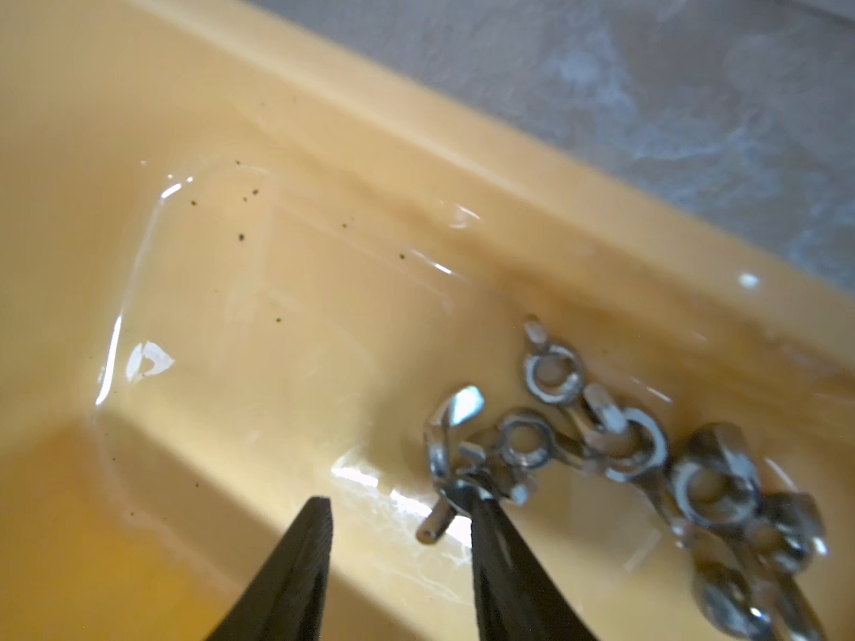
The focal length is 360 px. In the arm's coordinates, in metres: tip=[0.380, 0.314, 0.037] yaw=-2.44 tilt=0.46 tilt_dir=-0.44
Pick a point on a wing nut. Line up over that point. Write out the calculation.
Wing nut: at (437, 453)
Where the gripper would land: (415, 485)
Gap right in the image ≈ 0.007 m
Gap up in the image ≈ 0.013 m
Image right, in the arm's axes = (cos(yaw), sin(yaw)) = (cos(-2.44), sin(-2.44)) = (-0.764, -0.645)
Image up, in the arm's axes = (-sin(yaw), cos(yaw)) = (0.645, -0.764)
Move = gap right × image right + gap up × image up = 0.007 × (-0.764, -0.645) + 0.013 × (0.645, -0.764) = (0.003, -0.014) m
New position = tip + move = (0.380, 0.314) + (0.003, -0.014) = (0.383, 0.300) m
Distance to move = √(0.003² + (-0.014)²) = 0.014 m
Already lined up (within 0.02 m)? 0.014 < 0.02, so yes
